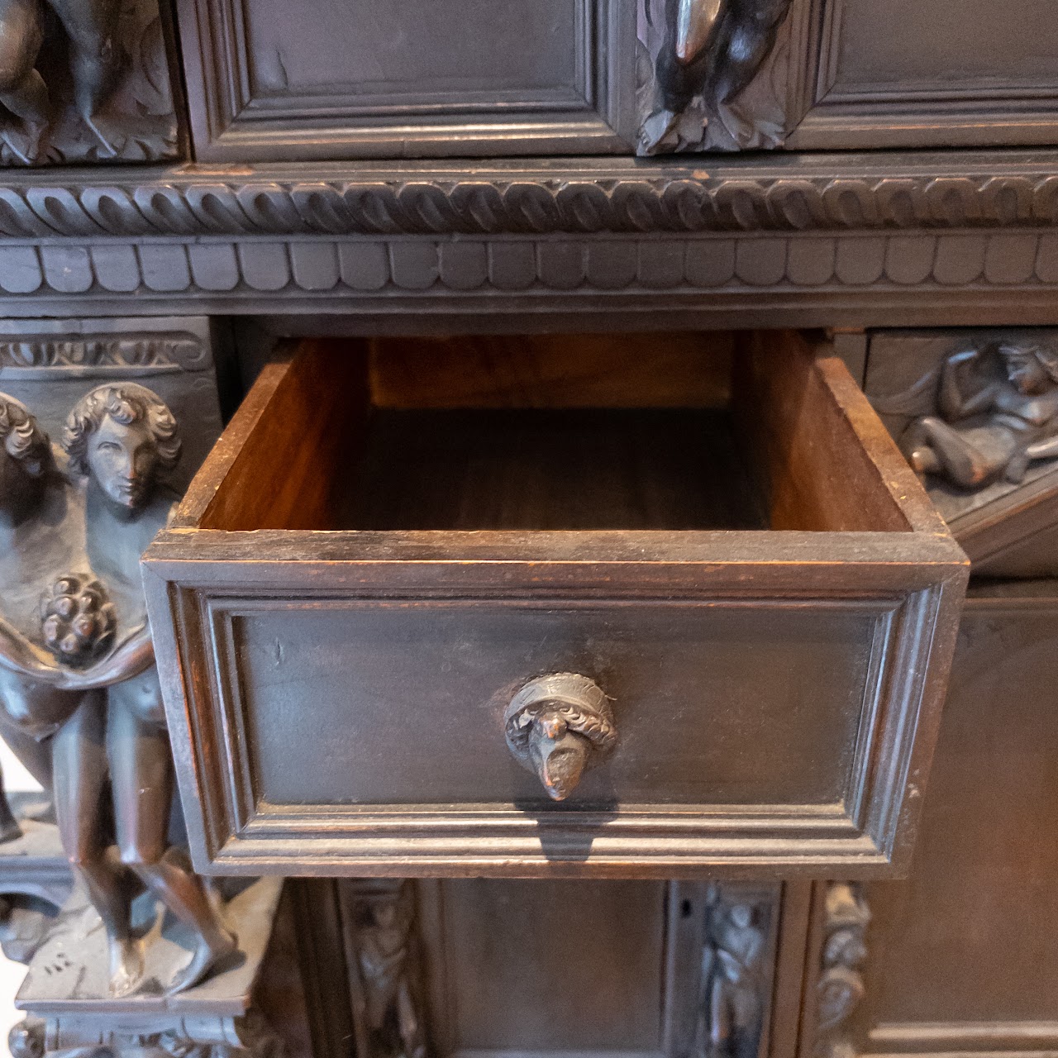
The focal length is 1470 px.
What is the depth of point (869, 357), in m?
0.650
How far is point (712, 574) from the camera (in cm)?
51.4
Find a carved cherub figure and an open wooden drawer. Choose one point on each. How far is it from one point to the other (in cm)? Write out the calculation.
Carved cherub figure: pixel (135, 696), depth ≈ 65.3 cm
Open wooden drawer: pixel (556, 631), depth ≈ 53.4 cm
Offset in the image plane ≈ 18.9 cm
Depth offset = 65.3 - 53.4 = 11.9 cm
Distance = sqrt(offset in the image plane^2 + depth offset^2) = sqrt(18.9^2 + 11.9^2) = 22.3 cm
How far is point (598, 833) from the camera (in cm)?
57.2
